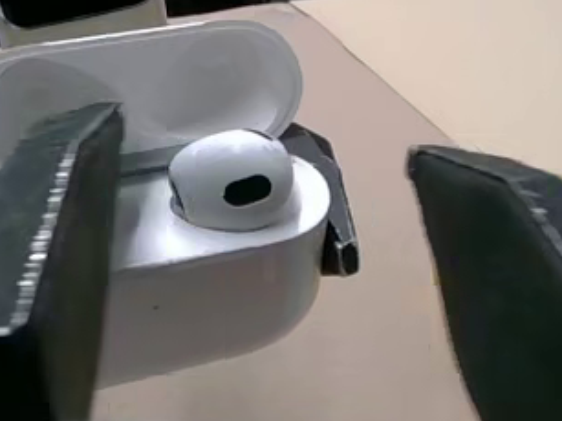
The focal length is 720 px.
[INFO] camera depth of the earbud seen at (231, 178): 112 millimeters
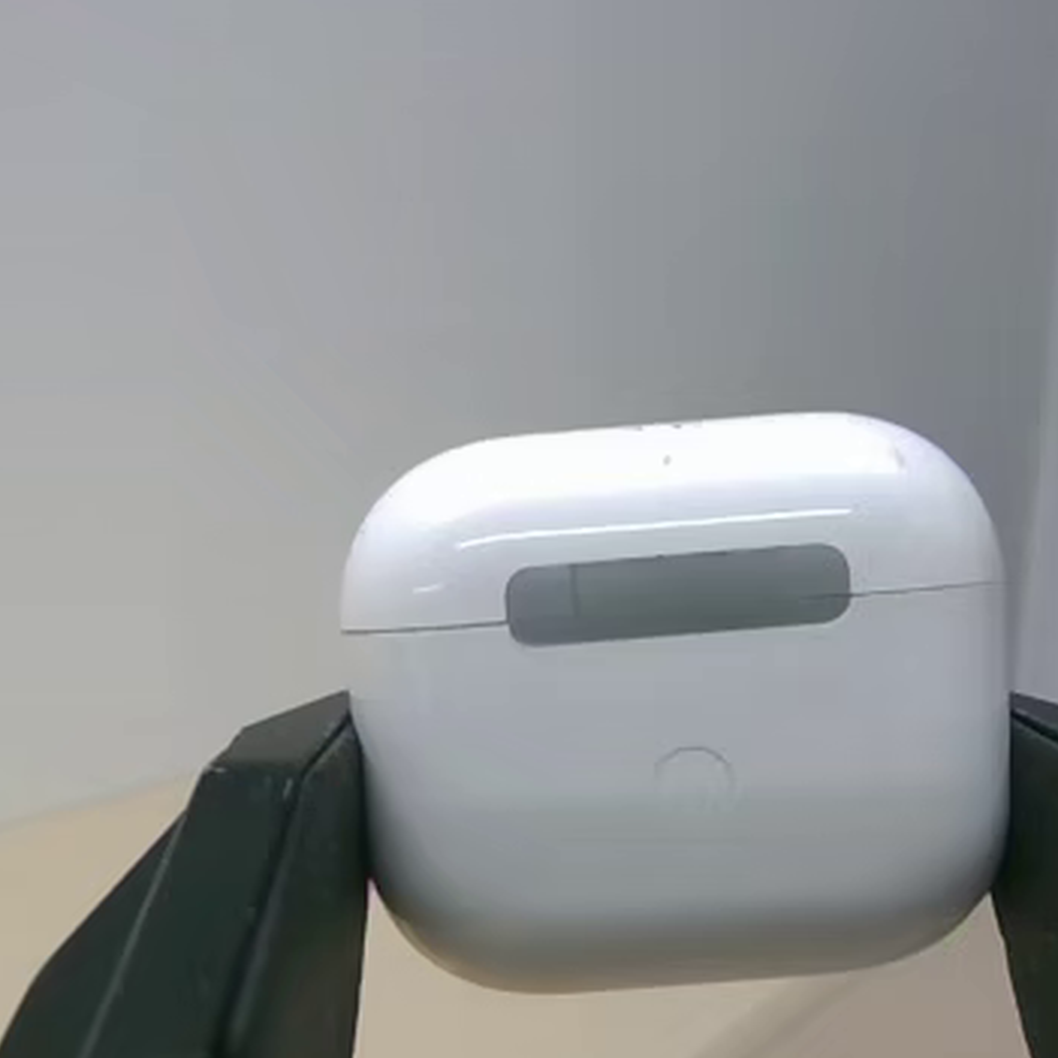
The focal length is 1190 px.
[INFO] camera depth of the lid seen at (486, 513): 85 millimeters
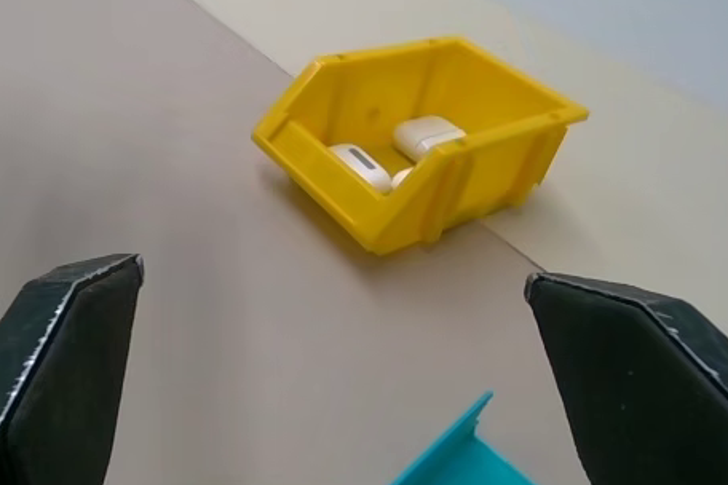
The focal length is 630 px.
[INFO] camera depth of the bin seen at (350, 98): 414 millimeters
